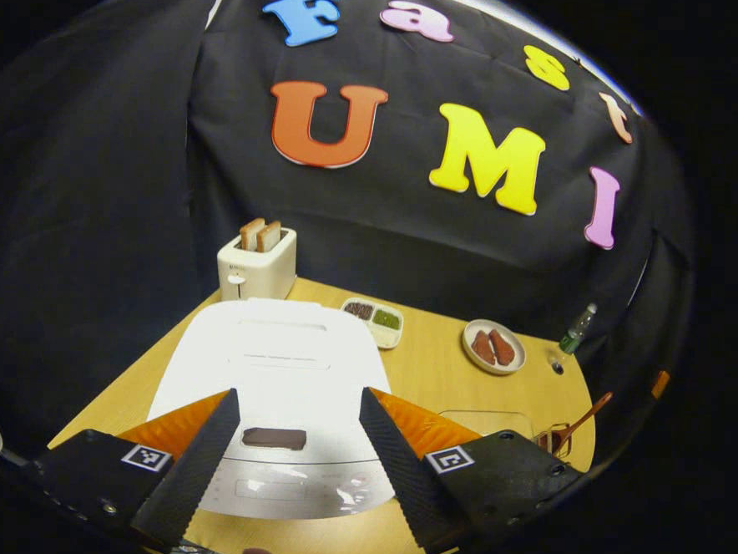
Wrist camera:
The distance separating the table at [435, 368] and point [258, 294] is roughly 38.9 cm.
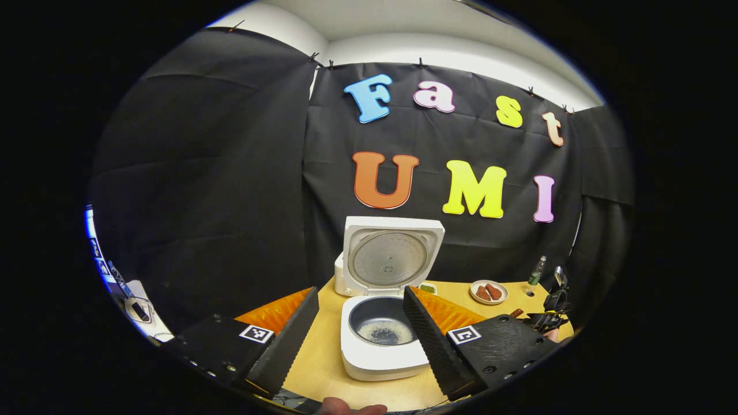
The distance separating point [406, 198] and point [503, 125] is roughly 70.5 cm.
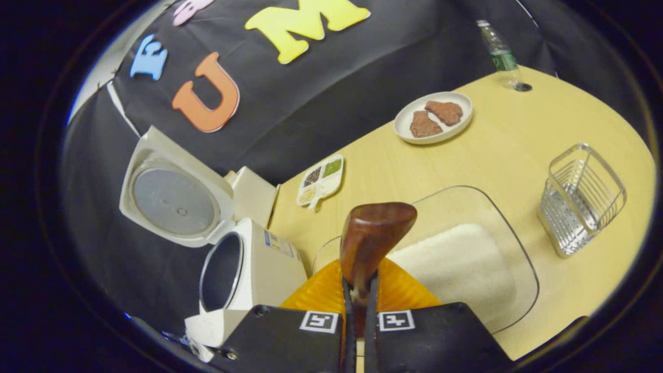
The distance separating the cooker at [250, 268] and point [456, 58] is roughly 81.5 cm.
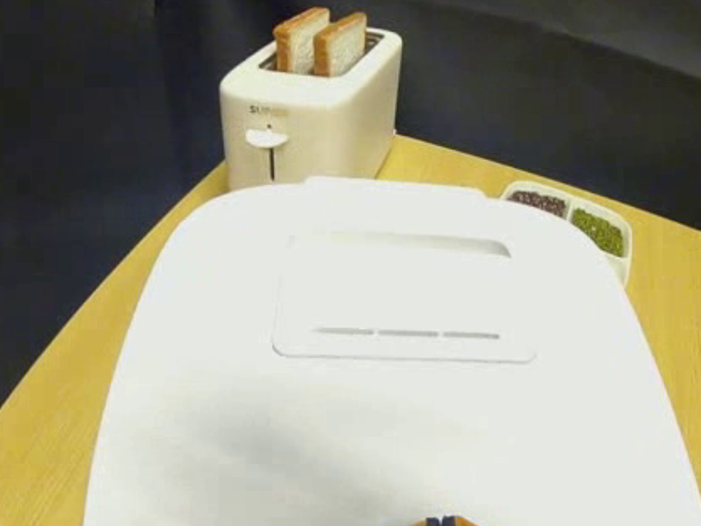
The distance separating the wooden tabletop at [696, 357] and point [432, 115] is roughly 46.7 cm.
